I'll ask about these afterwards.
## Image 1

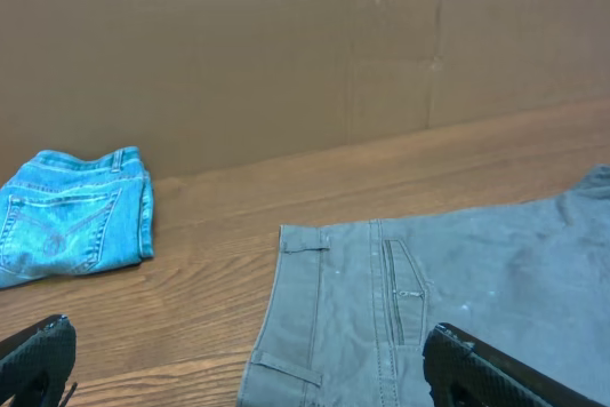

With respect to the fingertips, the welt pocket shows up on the right side of the frame.
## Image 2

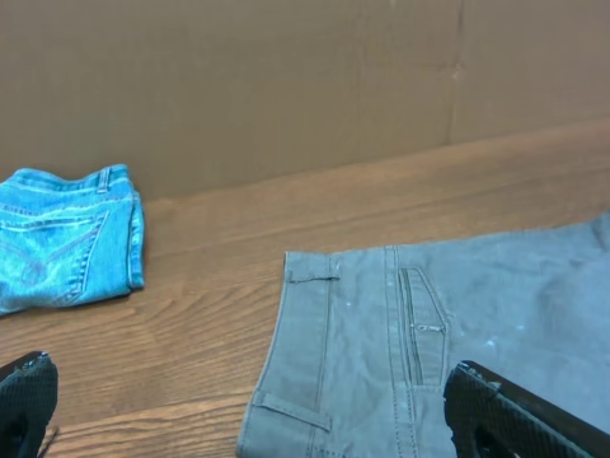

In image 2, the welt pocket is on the right.
